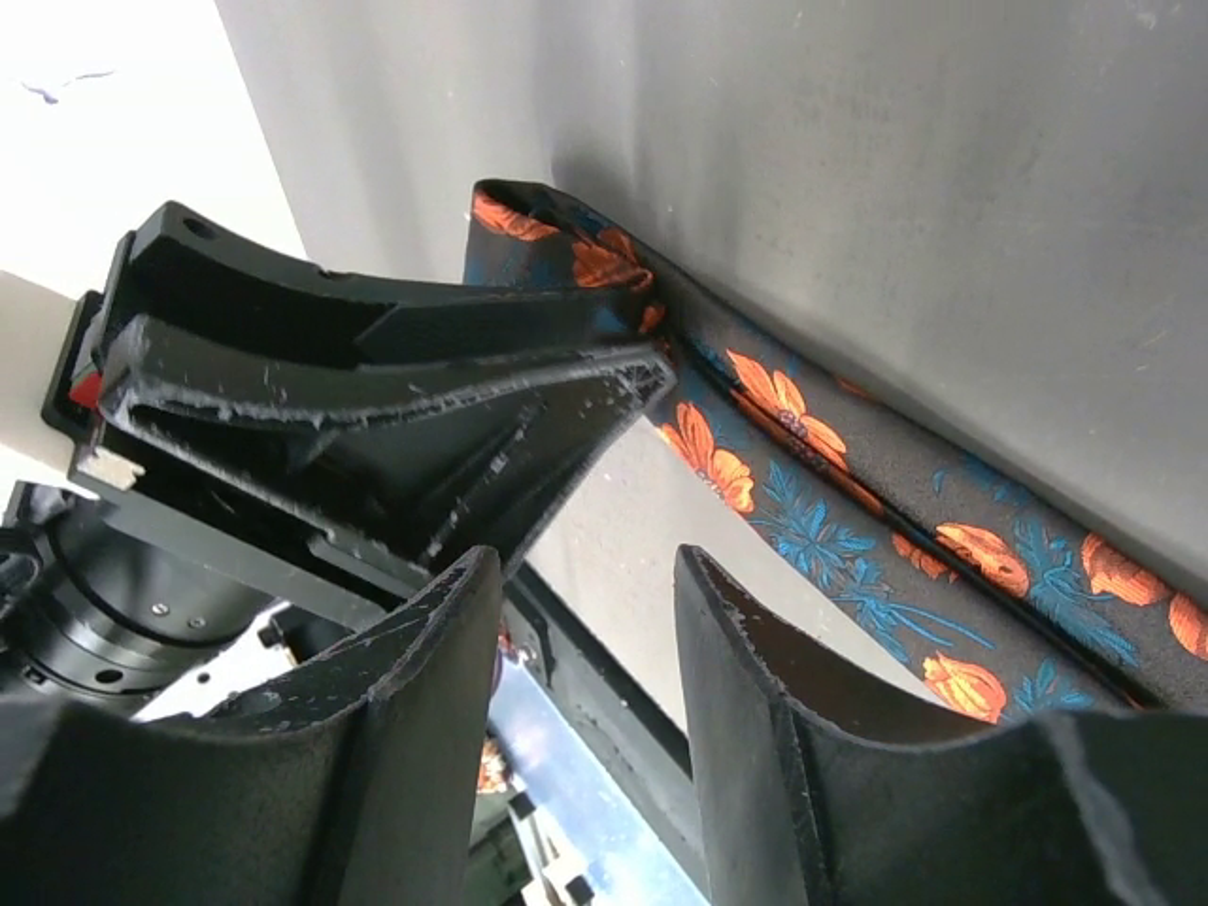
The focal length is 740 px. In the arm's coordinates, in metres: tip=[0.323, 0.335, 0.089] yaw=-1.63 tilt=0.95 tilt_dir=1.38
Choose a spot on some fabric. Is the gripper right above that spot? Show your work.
Fabric: at (1008, 604)
Going straight down, the gripper lands at: (815, 430)
Error right in the picture ≈ 0.056 m
Error up in the picture ≈ -0.009 m
Picture right, in the arm's axes = (cos(yaw), sin(yaw)) = (cos(-1.63), sin(-1.63)) = (-0.059, -0.998)
Picture up, in the arm's axes = (-sin(yaw), cos(yaw)) = (0.998, -0.059)
Move = error right × picture right + error up × picture up = 0.056 × (-0.059, -0.998) + (-0.009) × (0.998, -0.059) = (-0.012, -0.055) m
Goal = tip + move = (0.323, 0.335) + (-0.012, -0.055) = (0.311, 0.280) m
Distance to move = √((-0.012)² + (-0.055)²) = 0.056 m
Lined up (within 0.02 m)? 0.056 ≥ 0.02, so no
